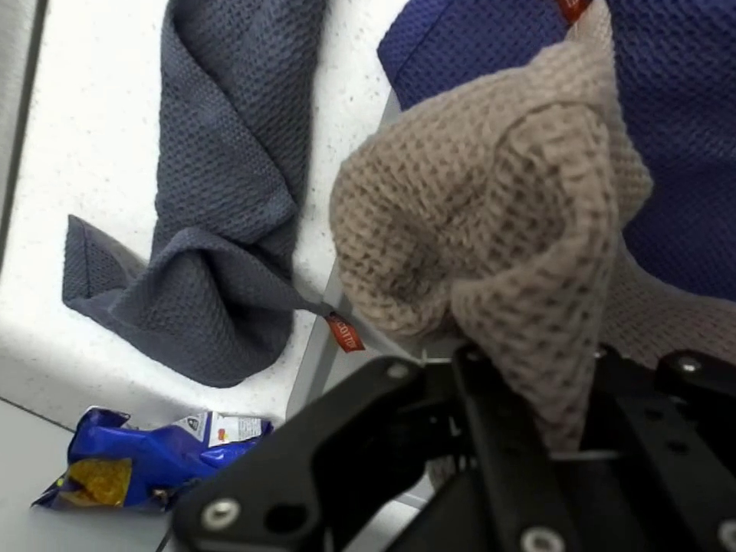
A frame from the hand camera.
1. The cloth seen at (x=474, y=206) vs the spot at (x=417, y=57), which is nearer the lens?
the cloth seen at (x=474, y=206)
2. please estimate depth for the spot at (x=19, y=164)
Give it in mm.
375 millimeters
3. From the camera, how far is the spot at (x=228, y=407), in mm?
441 millimeters
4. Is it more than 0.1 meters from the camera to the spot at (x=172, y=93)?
yes
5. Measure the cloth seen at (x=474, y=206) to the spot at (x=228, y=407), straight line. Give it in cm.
36.7 centimeters
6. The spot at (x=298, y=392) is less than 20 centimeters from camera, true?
no
